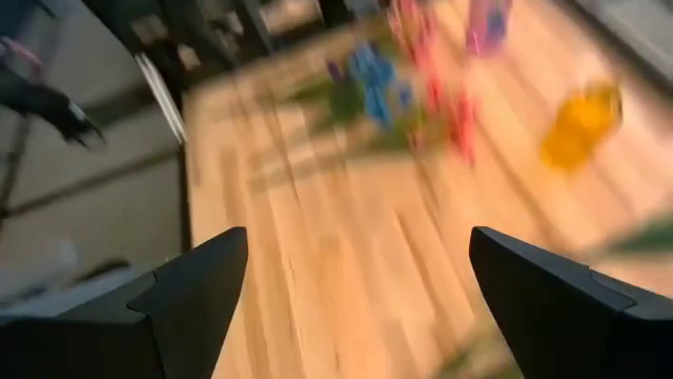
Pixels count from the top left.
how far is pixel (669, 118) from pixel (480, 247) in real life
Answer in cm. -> about 54.7cm
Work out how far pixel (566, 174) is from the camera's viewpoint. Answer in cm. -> about 45.4cm
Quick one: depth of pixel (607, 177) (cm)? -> about 43.9cm
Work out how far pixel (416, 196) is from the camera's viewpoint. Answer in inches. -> about 19.4in
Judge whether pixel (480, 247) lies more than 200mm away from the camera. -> no
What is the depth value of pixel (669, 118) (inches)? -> about 17.8in
